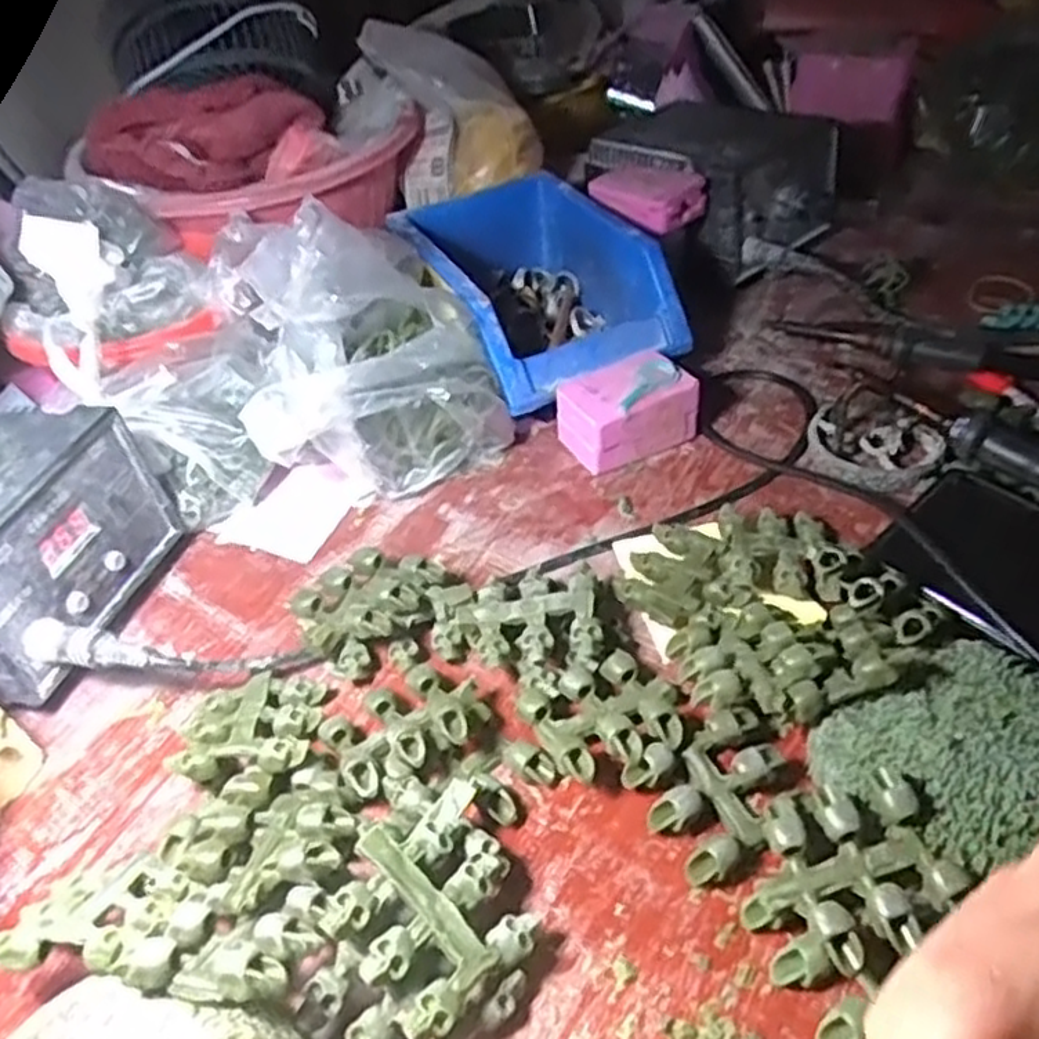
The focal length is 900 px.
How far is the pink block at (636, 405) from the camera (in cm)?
50.8
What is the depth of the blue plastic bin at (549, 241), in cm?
58.0
